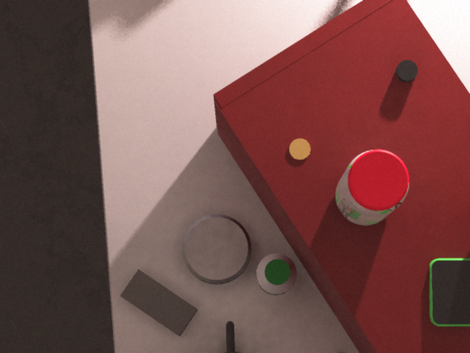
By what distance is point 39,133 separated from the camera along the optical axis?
2.298m

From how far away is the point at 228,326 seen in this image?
151.4cm

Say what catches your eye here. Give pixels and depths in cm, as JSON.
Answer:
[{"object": "can", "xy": [217, 249], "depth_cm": 155.2}, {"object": "cap", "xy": [406, 70], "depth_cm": 139.1}]

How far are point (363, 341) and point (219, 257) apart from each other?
22.2cm

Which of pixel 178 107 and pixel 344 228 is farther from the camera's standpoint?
pixel 178 107

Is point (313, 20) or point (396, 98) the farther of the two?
point (313, 20)

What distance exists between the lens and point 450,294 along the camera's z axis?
4.470 feet

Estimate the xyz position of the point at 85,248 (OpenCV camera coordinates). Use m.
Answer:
(-0.268, 0.128, 2.270)

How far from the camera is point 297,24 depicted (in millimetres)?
1625

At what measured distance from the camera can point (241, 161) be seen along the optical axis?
1.517m

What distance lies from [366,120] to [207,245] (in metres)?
0.278

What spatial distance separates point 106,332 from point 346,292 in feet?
3.141

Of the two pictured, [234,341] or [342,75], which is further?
[234,341]

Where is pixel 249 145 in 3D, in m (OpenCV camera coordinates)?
(0.016, -0.034, 1.393)

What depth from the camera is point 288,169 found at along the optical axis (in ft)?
4.558

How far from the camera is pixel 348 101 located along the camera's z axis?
4.590ft

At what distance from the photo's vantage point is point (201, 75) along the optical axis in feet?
5.304

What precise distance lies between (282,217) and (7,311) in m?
0.941
